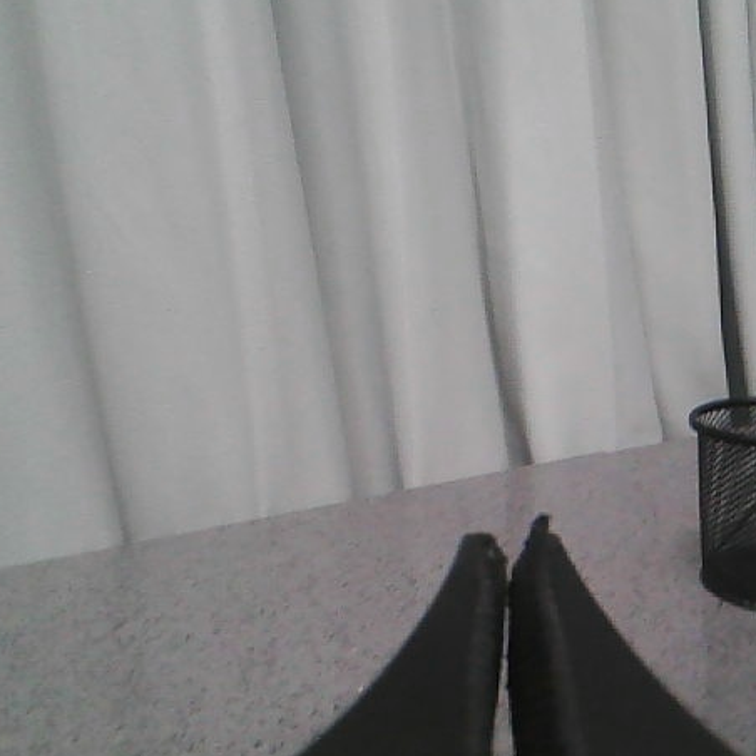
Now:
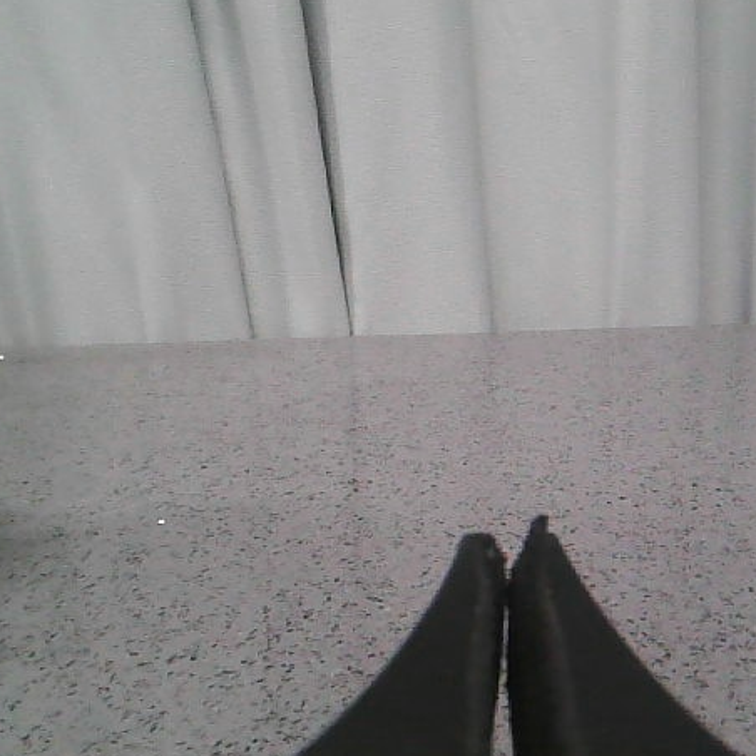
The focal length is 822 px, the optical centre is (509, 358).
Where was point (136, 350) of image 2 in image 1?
out of view
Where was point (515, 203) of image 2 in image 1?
[137, 402]
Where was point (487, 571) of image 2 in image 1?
on the gripper
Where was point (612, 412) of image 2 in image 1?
[251, 633]
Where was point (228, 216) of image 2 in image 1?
out of view
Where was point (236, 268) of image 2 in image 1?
out of view
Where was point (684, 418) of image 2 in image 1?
[328, 626]
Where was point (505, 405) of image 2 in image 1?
[126, 649]
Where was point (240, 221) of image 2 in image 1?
out of view
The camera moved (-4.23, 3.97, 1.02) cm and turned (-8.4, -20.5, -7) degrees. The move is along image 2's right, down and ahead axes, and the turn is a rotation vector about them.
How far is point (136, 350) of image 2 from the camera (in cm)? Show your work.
In image 1: out of view, so can't triangulate
Depth by eye ≈ 60.3 cm
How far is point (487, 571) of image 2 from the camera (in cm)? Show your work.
In image 1: it moves with the camera, so can't triangulate
Depth by eye ≈ 9.9 cm
